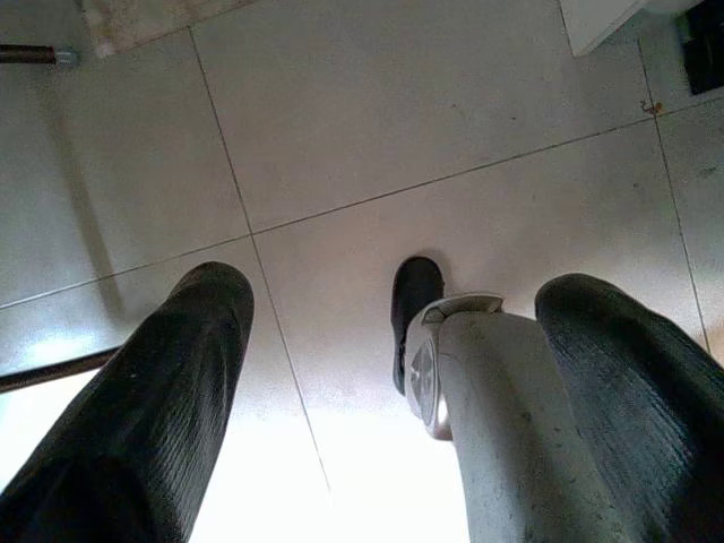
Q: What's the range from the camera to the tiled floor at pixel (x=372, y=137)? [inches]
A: 23.7 inches
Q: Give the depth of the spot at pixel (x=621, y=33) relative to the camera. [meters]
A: 0.552 meters
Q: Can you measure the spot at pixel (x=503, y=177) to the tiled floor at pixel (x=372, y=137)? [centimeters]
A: 17.9 centimeters
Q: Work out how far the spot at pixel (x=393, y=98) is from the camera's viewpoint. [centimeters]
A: 59.6 centimeters
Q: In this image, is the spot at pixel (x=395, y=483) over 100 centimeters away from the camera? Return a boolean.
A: false
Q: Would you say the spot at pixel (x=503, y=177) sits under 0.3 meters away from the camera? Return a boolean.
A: false
